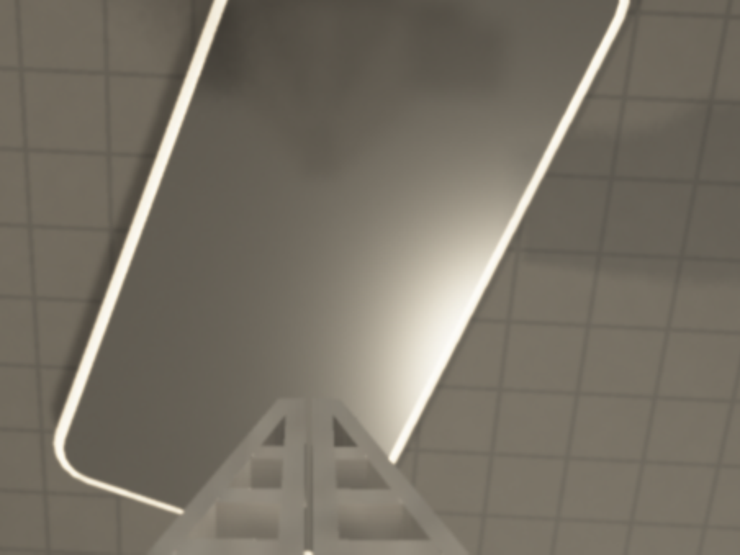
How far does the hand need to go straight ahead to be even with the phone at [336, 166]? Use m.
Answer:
~0.061 m
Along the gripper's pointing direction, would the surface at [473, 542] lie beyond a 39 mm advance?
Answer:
yes
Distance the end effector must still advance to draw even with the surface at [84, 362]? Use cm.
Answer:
~6.6 cm
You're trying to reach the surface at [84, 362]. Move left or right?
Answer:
left
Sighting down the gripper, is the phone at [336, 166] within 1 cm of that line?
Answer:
no
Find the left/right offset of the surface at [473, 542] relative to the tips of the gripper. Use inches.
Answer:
right by 1.6 in
